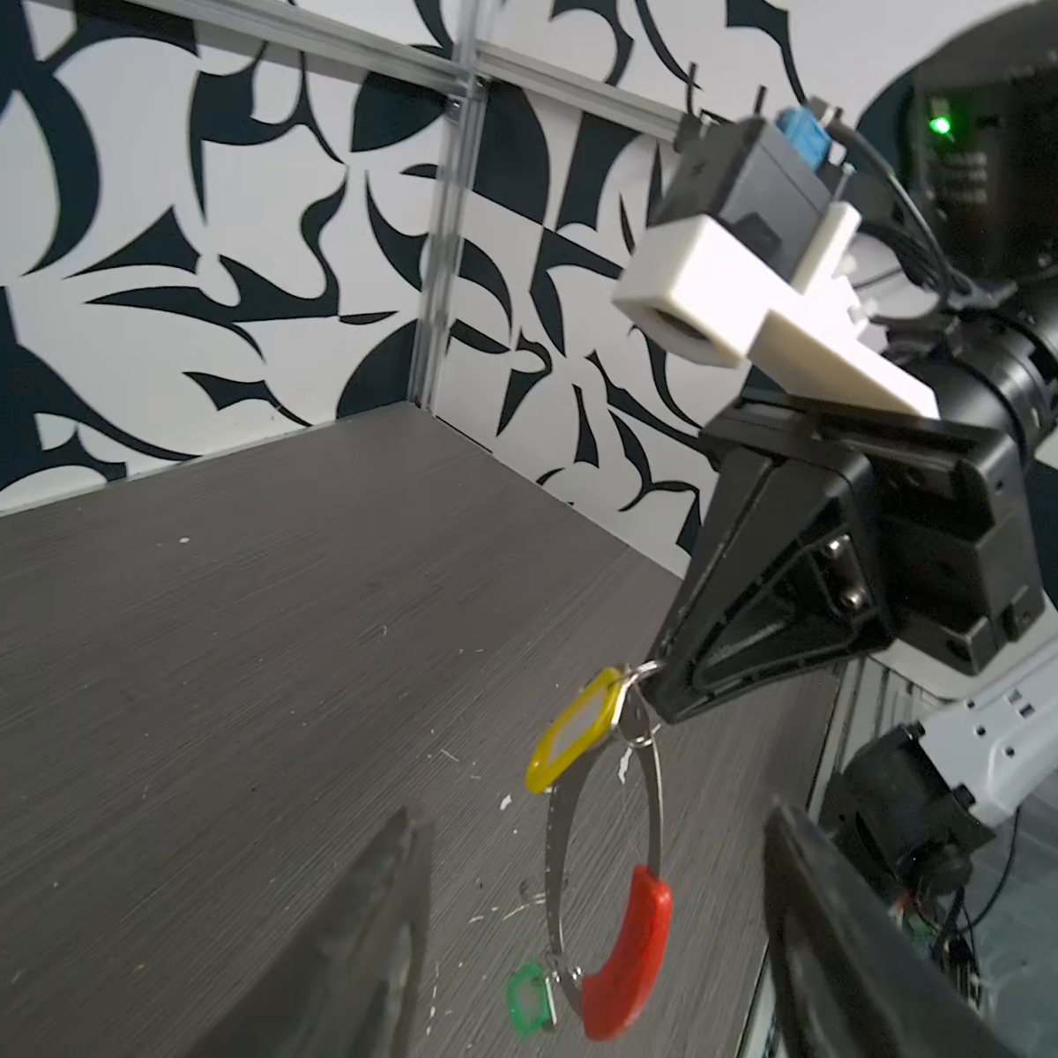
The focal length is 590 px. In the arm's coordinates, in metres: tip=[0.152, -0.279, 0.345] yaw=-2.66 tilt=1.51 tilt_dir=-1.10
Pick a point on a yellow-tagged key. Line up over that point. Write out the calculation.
Yellow-tagged key: at (572, 733)
Where the gripper would land: below the picture
Offset right in the picture ≈ 0.010 m
Offset up in the picture ≈ 0.066 m
Picture right, in the arm's axes = (cos(yaw), sin(yaw)) = (cos(-2.66), sin(-2.66)) = (-0.886, -0.463)
Picture up, in the arm's axes = (-sin(yaw), cos(yaw)) = (0.463, -0.886)
Move = offset right · picture right + offset up · picture up = 0.010 · (-0.886, -0.463) + 0.066 · (0.463, -0.886) = (0.022, -0.063) m
Target = tip + move = (0.152, -0.279) + (0.022, -0.063) = (0.174, -0.342) m
Distance to move = √(0.022² + (-0.063)²) = 0.067 m
Lined up before moving (within 0.02 m)? 0.067 ≥ 0.02, so no
